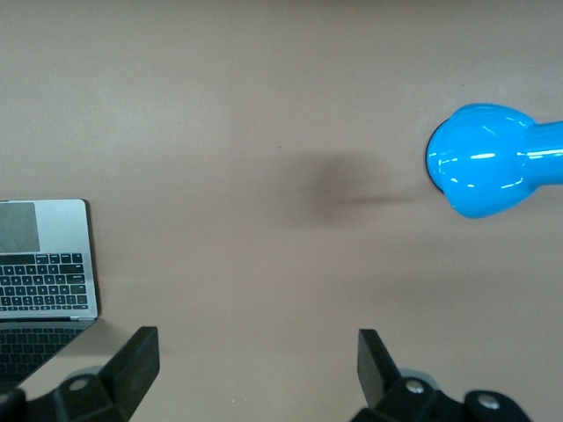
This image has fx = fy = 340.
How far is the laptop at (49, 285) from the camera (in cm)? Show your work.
True span ≈ 25.1 cm
Edge pixels: (49, 200), (49, 359)
Span in pixels = 359 − 200 = 159 px
Distance = focal length × true span ÷ span in pixels = 340 × 25.1 ÷ 159 = 53.7 cm
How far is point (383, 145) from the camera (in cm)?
55.7
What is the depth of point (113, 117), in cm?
55.1
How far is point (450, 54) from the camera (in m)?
0.537
